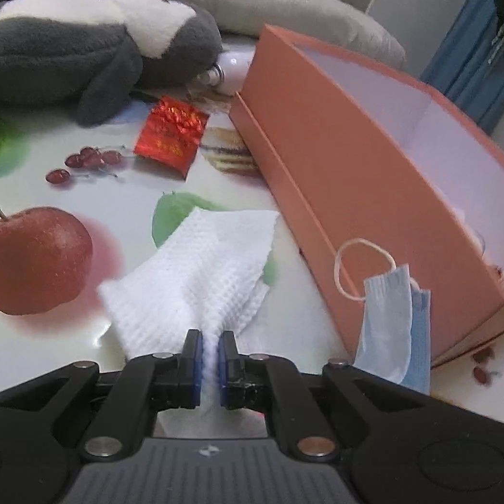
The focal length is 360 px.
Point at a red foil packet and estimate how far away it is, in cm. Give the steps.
Pixel: (171, 134)
Edge pixels: (145, 121), (199, 146)
Size in the image = sqrt((199 - 145)**2 + (146 - 121)**2) = 60 px
Real size ~ 5.6 cm
Depth = focal length * real size / size in the image = 360 * 5.6 / 60 = 33.6 cm
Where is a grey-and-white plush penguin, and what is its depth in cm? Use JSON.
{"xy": [86, 54], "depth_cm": 26.9}
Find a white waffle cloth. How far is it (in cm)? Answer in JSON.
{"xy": [197, 271], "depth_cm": 18.8}
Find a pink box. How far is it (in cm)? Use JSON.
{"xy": [380, 184], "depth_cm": 20.5}
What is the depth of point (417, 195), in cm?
17.8
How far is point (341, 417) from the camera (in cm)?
7.6
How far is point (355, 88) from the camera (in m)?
0.406
